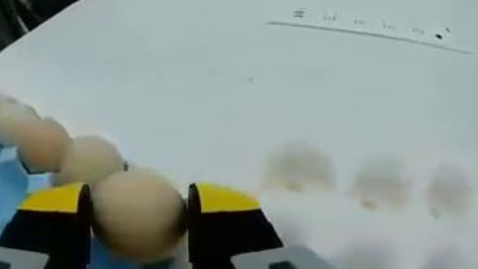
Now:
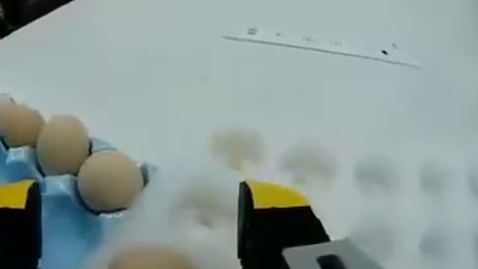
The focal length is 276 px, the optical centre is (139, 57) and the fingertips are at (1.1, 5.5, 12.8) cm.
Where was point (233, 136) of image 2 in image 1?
[291, 152]
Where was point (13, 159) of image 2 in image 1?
[34, 188]
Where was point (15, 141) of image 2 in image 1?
[35, 164]
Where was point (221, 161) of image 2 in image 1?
[279, 182]
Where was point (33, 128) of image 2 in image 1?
[56, 147]
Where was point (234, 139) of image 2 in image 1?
[293, 155]
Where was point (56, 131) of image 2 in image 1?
[83, 151]
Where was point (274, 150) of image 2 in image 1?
[341, 166]
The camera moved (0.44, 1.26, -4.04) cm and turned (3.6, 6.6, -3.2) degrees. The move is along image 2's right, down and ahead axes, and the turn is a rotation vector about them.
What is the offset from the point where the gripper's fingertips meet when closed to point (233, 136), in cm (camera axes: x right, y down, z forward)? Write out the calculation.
Same point in image 1: (291, 152)
Lens distortion: too large to triangulate
Estimated depth ≈ 18.8 cm
Right of the camera ≈ 6.9 cm
Down from the camera ≈ 5.8 cm
Offset = (right, down, depth) - fingertips = (6.9, 5.8, 18.8) - (1.1, 5.5, 12.8) = (5.8, 0.3, 6.0) cm
Between the fingers? no
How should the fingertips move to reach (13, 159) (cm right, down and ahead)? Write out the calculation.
Same point in image 1: (34, 188)
Lens distortion: noticeable, but triangulation still works here
With the camera's turn undone = (34, 188) rotated by (-3.6, -6.6, 3.2) degrees = (-17, 210)
Disparity in y = 210 - 159 = 51 px
Pixels from centre = 210 - 57 = 153 px
Depth = (focal length · move down - pixels from centre · move ahead) / disparity = (276 · 1.26 - 153 · (-4.04)) / 51 = (347.76 - (-618.12)) / 51 = 965.88 / 51 = 18.9 cm
Right of the camera ≈ -9.8 cm
Down from the camera ≈ 8.0 cm
Offset = (right, down, depth) - fingertips = (-9.8, 8.0, 18.9) - (1.1, 5.5, 12.8) = (-10.9, 2.5, 6.1) cm
Between the fingers? no
